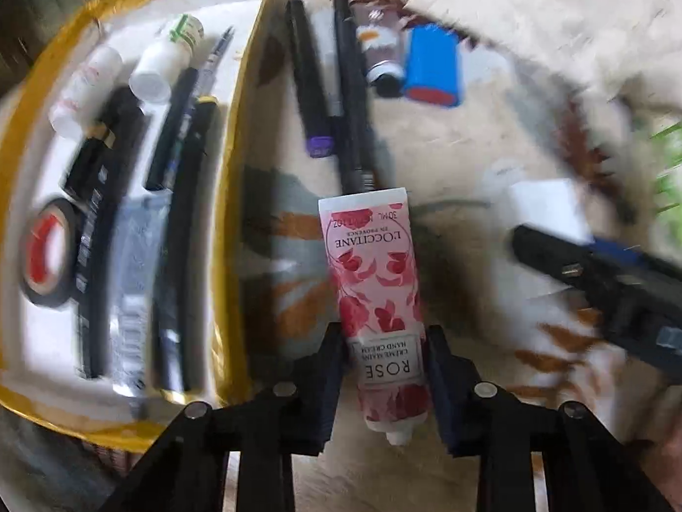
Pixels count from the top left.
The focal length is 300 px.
* **width of the hand cream tube in scene (cm):** 3.0
* **spatial distance the hand cream tube at (376, 294) to the tray at (226, 195) (cm):** 7.0
